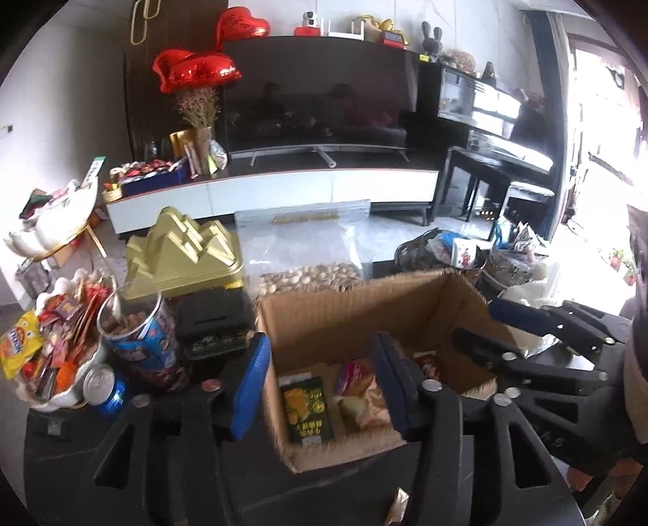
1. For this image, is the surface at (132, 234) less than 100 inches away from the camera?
Yes
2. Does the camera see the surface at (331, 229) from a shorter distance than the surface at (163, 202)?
Yes
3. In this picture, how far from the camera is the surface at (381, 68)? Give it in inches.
Seen from the camera, the surface at (381, 68) lies at a depth of 41.9 inches.
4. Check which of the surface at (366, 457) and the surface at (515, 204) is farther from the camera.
Of the surface at (366, 457) and the surface at (515, 204), the more remote from the camera is the surface at (515, 204).
